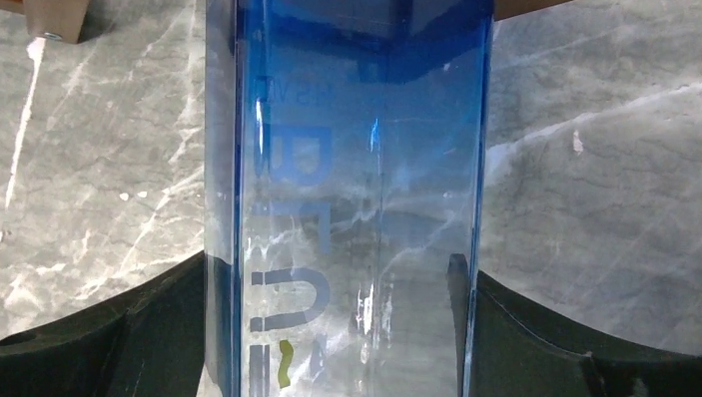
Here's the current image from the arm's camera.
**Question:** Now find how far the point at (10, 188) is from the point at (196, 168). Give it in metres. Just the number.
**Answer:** 0.112

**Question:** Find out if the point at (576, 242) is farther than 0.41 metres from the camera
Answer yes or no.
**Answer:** No

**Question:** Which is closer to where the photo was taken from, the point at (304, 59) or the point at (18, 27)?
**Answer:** point at (304, 59)

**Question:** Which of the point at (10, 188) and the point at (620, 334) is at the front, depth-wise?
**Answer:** point at (620, 334)

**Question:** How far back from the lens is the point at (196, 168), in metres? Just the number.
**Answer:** 0.205

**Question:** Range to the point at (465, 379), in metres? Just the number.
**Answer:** 0.115

